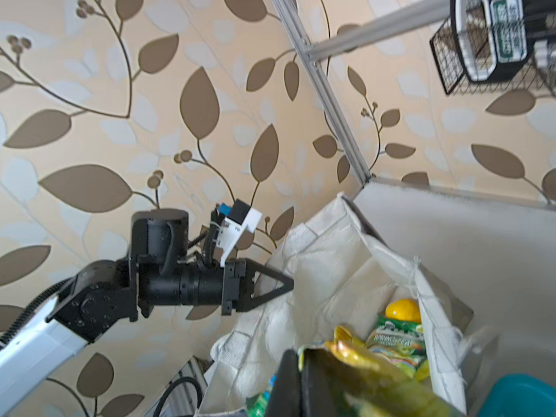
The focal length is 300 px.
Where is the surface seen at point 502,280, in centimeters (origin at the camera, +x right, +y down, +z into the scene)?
(41.0, 12.2, 51.8)

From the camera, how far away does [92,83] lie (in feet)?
2.040

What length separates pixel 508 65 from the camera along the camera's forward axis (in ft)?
1.123

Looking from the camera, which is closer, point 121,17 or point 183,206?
point 121,17

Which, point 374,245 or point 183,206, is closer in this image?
point 374,245

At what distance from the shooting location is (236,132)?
785 millimetres

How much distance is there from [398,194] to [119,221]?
0.714 m

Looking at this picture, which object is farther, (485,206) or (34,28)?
(485,206)

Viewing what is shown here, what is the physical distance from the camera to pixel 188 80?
2.317ft

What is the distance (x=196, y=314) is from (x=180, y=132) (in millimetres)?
443

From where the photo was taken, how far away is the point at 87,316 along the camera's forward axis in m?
0.369

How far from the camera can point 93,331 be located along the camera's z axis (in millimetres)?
377

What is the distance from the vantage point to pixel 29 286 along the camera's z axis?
639mm

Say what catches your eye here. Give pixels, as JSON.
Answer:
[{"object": "packet", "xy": [386, 396]}]

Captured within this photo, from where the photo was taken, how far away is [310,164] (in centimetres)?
91.9

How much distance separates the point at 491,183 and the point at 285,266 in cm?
53.8

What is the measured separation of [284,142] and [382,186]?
1.081ft

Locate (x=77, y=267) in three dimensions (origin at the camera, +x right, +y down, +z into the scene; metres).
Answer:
(-0.417, 0.115, 0.673)
